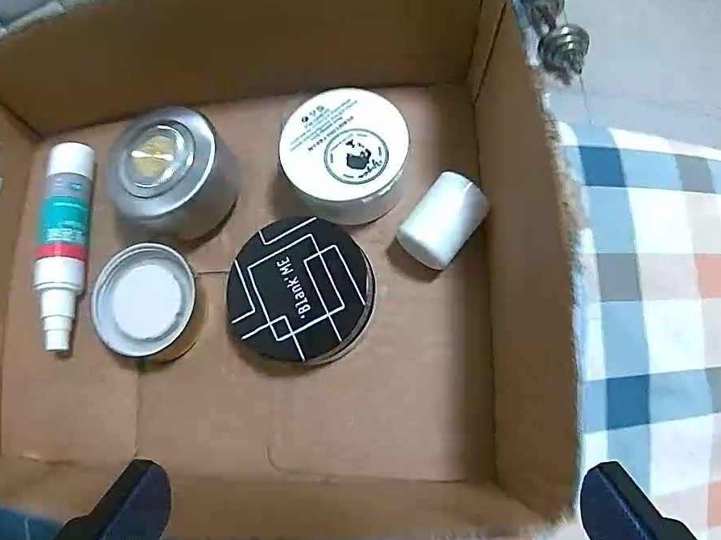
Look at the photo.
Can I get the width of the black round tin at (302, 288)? I'd estimate 7.6 cm.
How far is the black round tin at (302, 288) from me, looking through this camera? Somewhere near 23.8 cm.
